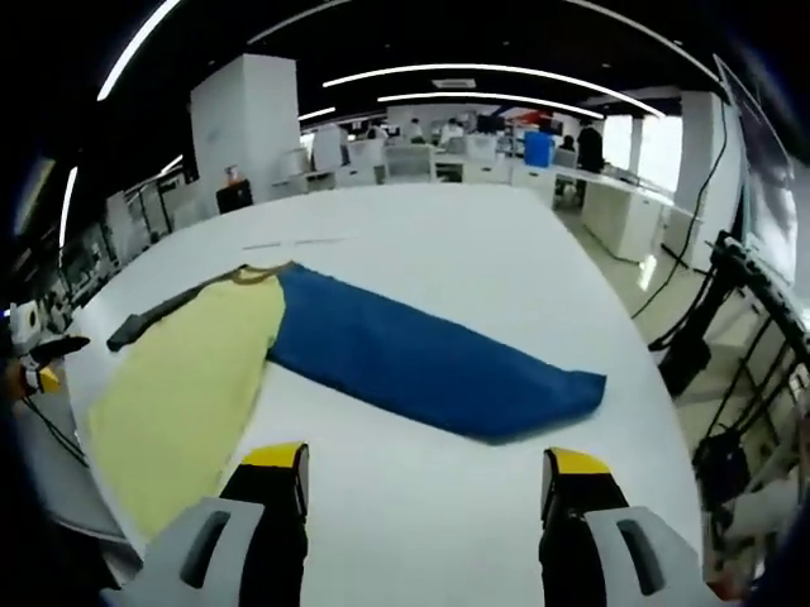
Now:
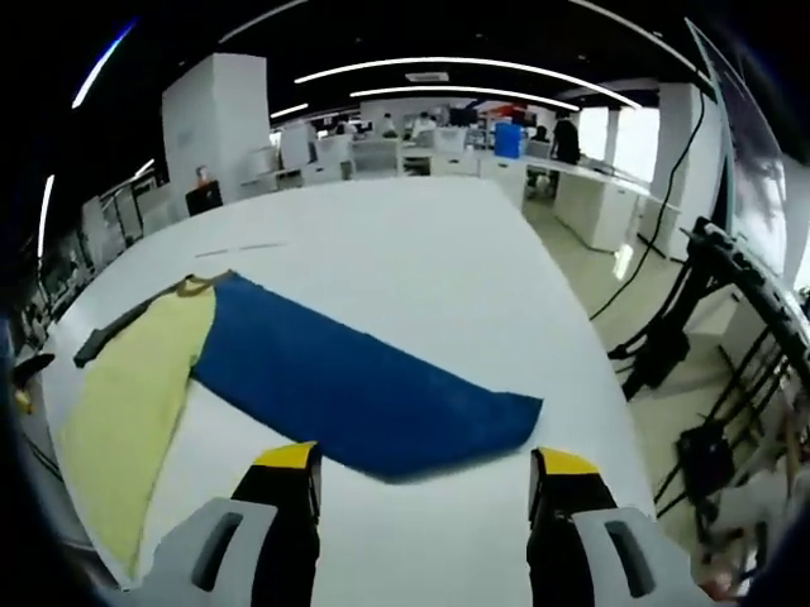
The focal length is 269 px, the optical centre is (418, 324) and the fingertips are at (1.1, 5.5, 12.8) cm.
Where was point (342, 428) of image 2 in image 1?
[437, 398]
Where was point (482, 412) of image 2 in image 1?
[557, 386]
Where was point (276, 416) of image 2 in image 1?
[371, 392]
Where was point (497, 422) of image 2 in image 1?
[570, 394]
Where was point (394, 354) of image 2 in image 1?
[473, 337]
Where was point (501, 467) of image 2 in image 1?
[576, 431]
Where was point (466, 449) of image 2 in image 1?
[546, 415]
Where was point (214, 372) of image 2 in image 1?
[294, 354]
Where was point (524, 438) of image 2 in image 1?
[594, 407]
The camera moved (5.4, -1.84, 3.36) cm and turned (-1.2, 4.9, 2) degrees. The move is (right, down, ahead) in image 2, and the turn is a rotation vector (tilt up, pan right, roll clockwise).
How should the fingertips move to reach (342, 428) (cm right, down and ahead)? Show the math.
Match in image 1: (437, 398)
Lens distortion: too large to triangulate
Depth ≈ 17.1 cm
Right of the camera ≈ -5.3 cm
Down from the camera ≈ 7.2 cm
From the fingertips = (right, down, depth) - fingertips = (-5.3, 7.2, 17.1) - (1.1, 5.5, 12.8) = (-6.4, 1.7, 4.3) cm
If I closed now, would that point be between the fingertips? no
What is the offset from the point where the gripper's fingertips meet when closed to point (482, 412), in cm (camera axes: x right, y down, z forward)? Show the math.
Match in image 1: (557, 386)
Lens distortion: too large to triangulate
Depth ≈ 17.7 cm
Right of the camera ≈ 4.4 cm
Down from the camera ≈ 6.2 cm
From the fingertips = (right, down, depth) - fingertips = (4.4, 6.2, 17.7) - (1.1, 5.5, 12.8) = (3.3, 0.7, 4.9) cm
If I closed now, would that point be between the fingertips? no
